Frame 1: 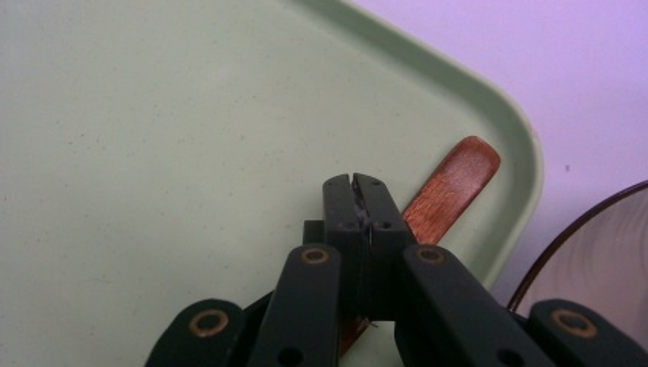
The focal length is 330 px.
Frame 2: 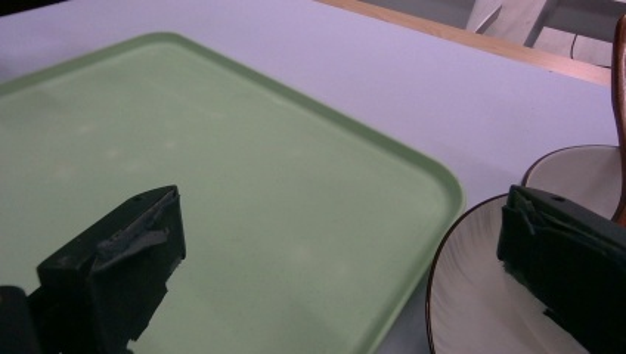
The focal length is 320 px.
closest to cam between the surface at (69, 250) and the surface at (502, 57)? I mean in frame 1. Out of the surface at (69, 250) and the surface at (502, 57), closest to the camera is the surface at (69, 250).
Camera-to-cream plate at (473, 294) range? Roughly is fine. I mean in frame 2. The z-distance from the camera to the cream plate at (473, 294) is 164 millimeters.
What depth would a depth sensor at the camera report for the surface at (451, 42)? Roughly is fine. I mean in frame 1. The camera sees the surface at (451, 42) at a depth of 141 millimeters.
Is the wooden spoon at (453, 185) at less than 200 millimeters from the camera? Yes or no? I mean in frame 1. yes
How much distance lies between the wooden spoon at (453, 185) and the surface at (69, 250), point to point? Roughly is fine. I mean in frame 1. Measured in 3D, the distance from the wooden spoon at (453, 185) to the surface at (69, 250) is 130 millimeters.
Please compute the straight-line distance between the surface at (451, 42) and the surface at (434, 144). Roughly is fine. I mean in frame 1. From the surface at (451, 42) to the surface at (434, 144) it is 52 millimeters.
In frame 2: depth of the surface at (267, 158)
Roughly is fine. The distance from the camera to the surface at (267, 158) comes out to 243 millimeters.
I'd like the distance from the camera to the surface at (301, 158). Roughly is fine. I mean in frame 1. The z-distance from the camera to the surface at (301, 158) is 121 millimeters.
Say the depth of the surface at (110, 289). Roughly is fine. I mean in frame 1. Relative to the camera, the surface at (110, 289) sits at a depth of 106 millimeters.
